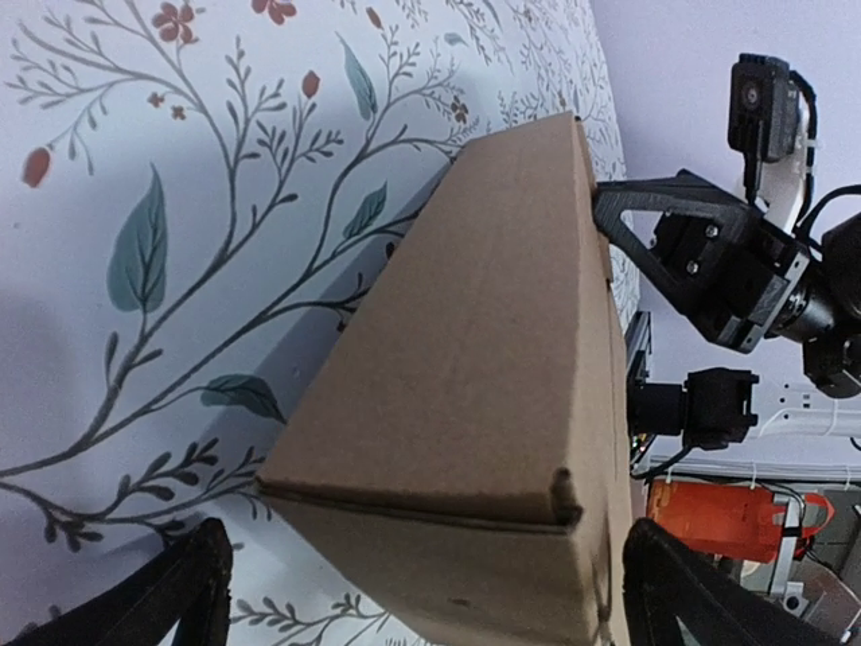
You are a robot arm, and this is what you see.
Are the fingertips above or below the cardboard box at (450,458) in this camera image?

below

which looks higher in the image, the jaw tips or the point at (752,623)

the jaw tips

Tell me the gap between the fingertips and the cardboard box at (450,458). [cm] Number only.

4.0

